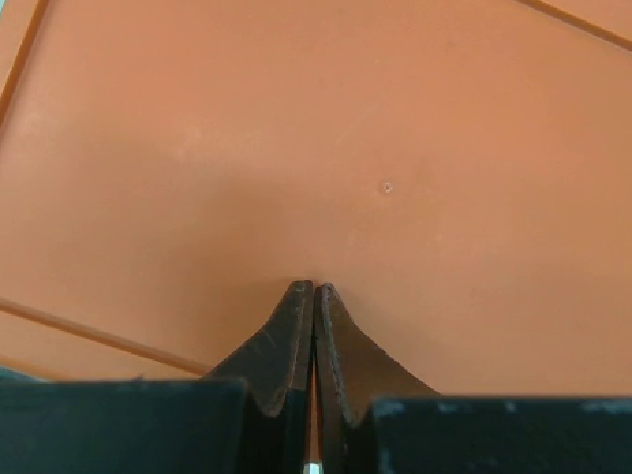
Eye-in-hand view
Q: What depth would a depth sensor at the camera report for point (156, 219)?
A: The camera is 14.6 cm from point (156, 219).
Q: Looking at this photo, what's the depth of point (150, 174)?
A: Point (150, 174) sits about 14.6 cm away.
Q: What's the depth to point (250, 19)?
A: Close to 14.9 cm.
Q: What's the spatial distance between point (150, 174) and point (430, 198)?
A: Around 7.9 cm, point to point.
